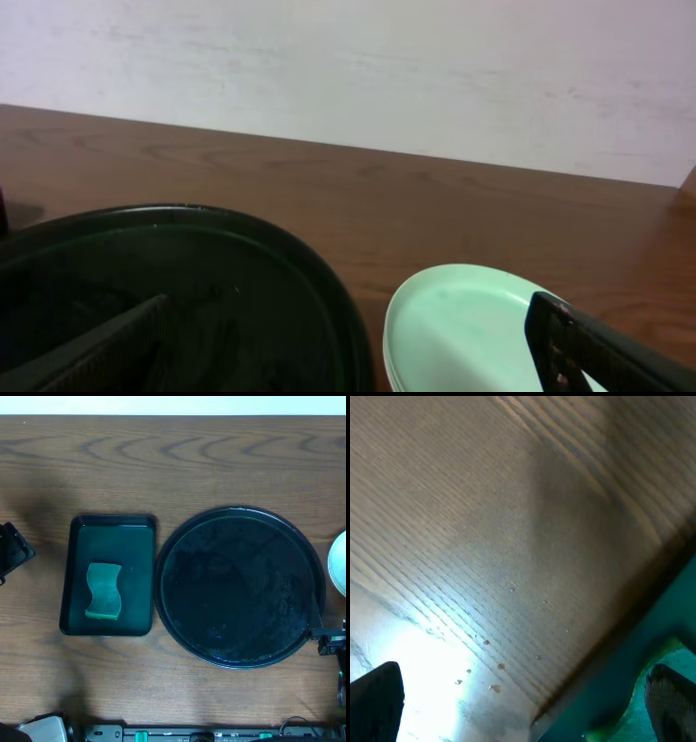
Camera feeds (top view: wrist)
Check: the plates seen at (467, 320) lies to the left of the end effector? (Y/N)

N.

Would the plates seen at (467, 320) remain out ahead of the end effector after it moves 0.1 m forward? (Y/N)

Y.

